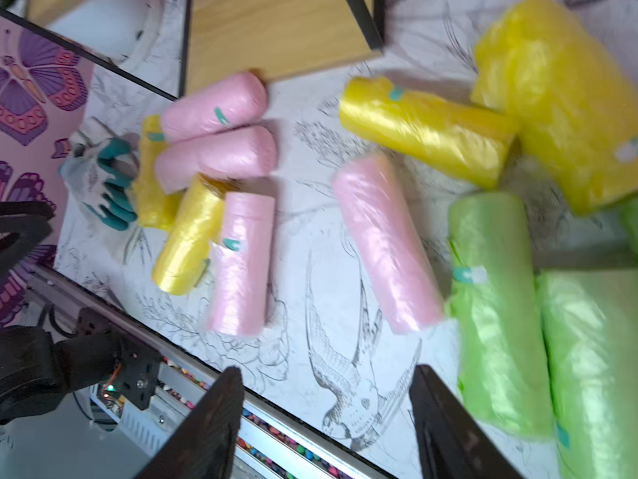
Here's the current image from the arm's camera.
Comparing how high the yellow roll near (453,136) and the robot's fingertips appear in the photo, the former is higher.
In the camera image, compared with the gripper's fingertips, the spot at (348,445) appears lower.
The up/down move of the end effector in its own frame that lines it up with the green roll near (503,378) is 0.09 m down.
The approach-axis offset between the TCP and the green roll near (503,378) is 0.07 m.
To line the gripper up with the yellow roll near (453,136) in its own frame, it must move 0.04 m up.
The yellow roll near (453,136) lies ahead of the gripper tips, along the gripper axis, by 0.15 m.
